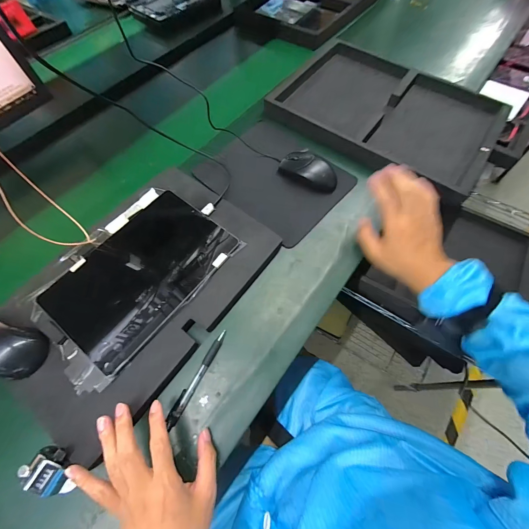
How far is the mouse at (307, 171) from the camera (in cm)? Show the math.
Opposite edges: (280, 161), (335, 188)
Physical span across the line of sight ~ 12.0 cm
Span in pixels = sqrt((335 - 280)**2 + (188 - 161)**2) = 61 px
Focal length ~ 270 px
Depth = focal length * physical span / span in pixels = 270 * 12.0 / 61 = 53.1 cm
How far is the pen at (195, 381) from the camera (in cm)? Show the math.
Opposite edges: (226, 332), (166, 428)
Physical span across the line of sight ~ 15.5 cm
Span in pixels = sqrt((226 - 166)**2 + (428 - 332)**2) = 113 px
Depth = focal length * physical span / span in pixels = 270 * 15.5 / 113 = 37.0 cm
